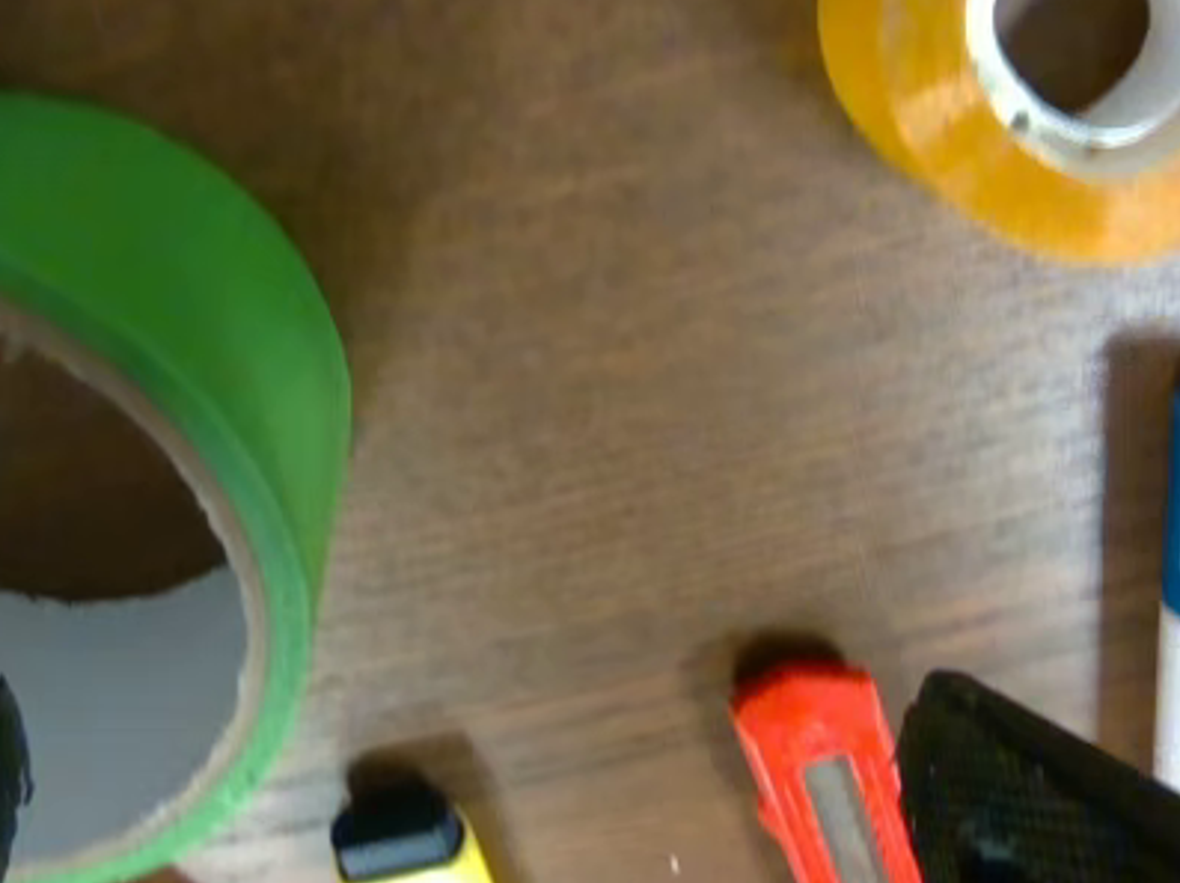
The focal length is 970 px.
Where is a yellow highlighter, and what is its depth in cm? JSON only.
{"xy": [408, 860], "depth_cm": 16.9}
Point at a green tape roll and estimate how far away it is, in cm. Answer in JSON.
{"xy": [7, 200], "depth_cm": 9.0}
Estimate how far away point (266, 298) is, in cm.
11.3
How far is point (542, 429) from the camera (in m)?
0.147
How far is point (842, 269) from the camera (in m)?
0.136
